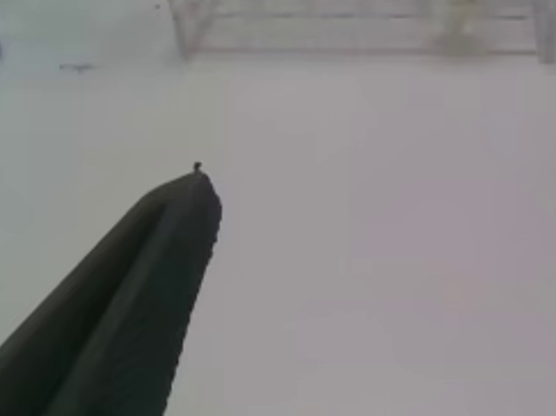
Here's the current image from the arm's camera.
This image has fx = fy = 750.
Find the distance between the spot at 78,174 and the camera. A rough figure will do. Approx. 17 in.
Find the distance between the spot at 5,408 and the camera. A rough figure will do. Approx. 3 in.
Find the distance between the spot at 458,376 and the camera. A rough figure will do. Approx. 11 in.
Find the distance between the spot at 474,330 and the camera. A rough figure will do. Approx. 12 in.
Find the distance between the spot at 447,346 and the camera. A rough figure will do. Approx. 12 in.
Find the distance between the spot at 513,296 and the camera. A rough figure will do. Approx. 12 in.
